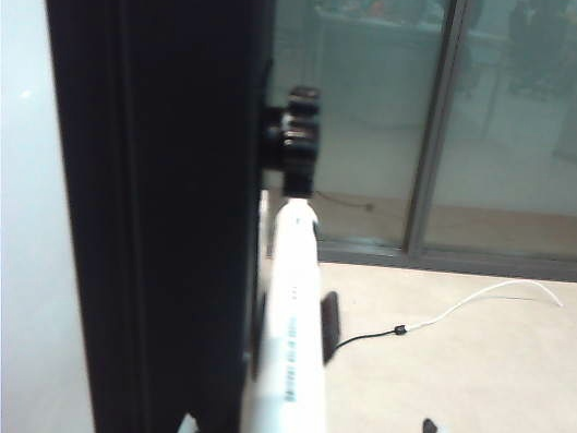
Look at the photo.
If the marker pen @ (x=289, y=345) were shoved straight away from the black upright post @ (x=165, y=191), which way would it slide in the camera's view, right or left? right
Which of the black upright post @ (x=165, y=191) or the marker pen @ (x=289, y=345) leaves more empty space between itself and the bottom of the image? the black upright post
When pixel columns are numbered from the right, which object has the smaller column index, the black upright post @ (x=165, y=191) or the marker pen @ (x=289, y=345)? the marker pen
